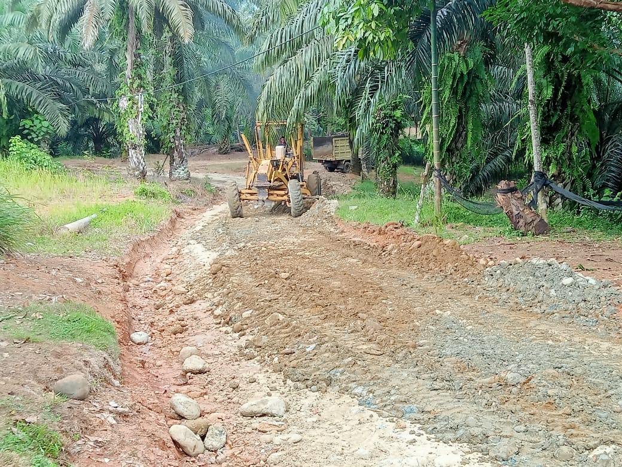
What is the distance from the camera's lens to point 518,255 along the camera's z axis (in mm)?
8438

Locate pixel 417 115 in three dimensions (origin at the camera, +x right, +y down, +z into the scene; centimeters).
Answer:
(440, -487, 2488)

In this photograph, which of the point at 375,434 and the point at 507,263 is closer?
the point at 375,434

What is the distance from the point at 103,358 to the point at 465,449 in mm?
3298

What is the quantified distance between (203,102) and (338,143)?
978cm

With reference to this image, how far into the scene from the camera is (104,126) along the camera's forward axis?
120 feet

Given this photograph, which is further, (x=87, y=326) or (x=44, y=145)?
(x=44, y=145)

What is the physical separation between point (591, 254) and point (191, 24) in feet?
47.5

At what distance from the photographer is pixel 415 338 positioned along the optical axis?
20.3ft

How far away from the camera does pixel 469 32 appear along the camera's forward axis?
456 inches

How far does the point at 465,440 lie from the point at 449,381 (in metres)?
0.95

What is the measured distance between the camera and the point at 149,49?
22.2 metres

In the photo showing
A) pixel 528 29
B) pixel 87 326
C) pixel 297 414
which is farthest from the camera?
pixel 528 29

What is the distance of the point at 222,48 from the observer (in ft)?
98.2

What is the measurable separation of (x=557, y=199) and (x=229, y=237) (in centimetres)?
684

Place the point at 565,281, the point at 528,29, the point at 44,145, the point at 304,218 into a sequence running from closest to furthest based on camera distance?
the point at 565,281
the point at 528,29
the point at 304,218
the point at 44,145

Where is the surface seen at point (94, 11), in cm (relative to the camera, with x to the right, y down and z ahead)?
(-647, -663, 1795)

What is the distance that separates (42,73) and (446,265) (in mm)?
23006

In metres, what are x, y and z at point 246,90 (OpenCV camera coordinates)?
(-3.12, -6.85, 28.84)

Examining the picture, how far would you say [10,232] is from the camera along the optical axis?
848cm

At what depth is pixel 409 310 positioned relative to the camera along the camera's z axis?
279 inches

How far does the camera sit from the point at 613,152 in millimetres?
13211

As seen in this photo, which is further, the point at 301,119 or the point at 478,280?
the point at 301,119
